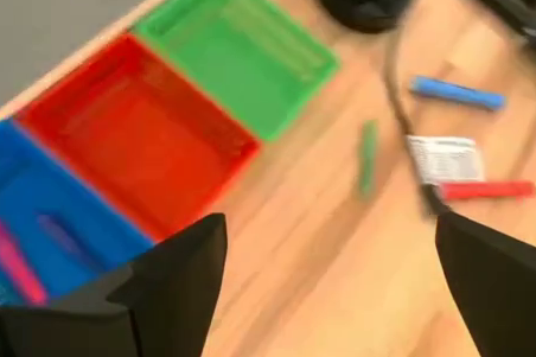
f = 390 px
- What lateral and vertical jog brings the TCP onto the line toward the purple marker near (x=67, y=238)?
- 200 millimetres to the left / 105 millimetres down
- Could you estimate how far the pink marker near (x=11, y=260) is from the fingertips of the gripper?
- 301 millimetres
- After going 75 millimetres forward, am I still short of the purple marker near (x=67, y=238)? Reply YES or NO.
- YES
